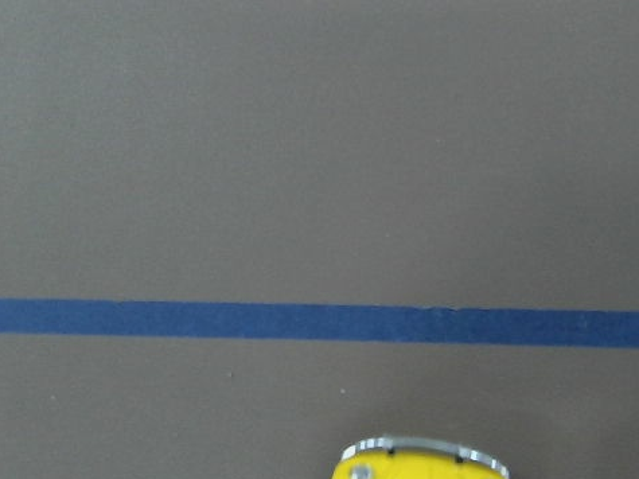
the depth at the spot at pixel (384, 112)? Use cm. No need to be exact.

Around 18 centimetres

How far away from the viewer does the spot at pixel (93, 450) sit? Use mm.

Around 179 millimetres

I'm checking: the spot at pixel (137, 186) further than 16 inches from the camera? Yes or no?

No

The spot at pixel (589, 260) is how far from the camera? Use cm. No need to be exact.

Around 17 centimetres

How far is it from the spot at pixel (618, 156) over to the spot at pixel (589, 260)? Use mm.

Around 31 millimetres

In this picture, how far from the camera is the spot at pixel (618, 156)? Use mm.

Around 170 millimetres

